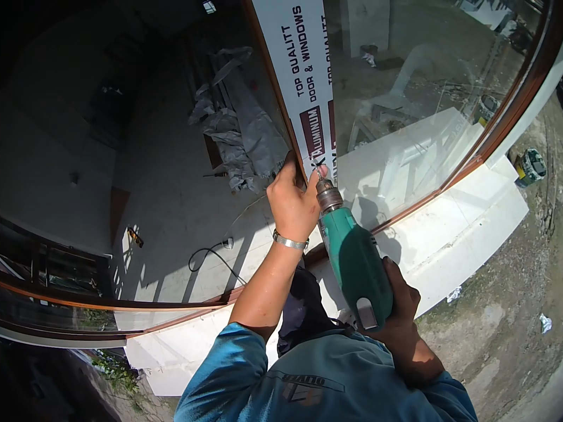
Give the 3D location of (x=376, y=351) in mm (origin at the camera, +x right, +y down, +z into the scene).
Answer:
(190, 297, 350)

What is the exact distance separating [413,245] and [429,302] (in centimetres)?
44.6

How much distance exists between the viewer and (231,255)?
1.315 m

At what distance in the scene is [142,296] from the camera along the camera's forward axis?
4.345 ft

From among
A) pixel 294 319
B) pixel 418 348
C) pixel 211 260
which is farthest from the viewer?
pixel 211 260

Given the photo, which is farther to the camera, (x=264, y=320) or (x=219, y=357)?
(x=264, y=320)

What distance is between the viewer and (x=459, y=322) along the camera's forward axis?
101.1 centimetres

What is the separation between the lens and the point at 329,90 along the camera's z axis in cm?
19.4

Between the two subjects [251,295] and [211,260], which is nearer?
[251,295]

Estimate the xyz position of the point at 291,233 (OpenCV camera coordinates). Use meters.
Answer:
(0.014, 0.031, 0.299)

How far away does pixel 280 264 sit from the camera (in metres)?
0.308

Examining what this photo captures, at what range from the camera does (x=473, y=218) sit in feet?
3.480

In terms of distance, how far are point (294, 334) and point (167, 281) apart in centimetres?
118.9

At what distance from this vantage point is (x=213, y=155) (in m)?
1.639

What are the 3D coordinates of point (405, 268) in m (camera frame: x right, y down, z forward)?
(0.728, 0.344, 1.101)

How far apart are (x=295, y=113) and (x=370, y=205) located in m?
1.136

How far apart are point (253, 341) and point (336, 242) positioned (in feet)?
0.645

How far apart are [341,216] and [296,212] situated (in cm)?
7.4

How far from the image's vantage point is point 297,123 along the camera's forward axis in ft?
0.727

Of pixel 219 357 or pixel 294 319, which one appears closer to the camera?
pixel 219 357

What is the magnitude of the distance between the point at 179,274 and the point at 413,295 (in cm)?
146.6

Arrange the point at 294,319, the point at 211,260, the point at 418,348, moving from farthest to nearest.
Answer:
the point at 211,260 → the point at 294,319 → the point at 418,348

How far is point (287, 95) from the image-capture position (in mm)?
182
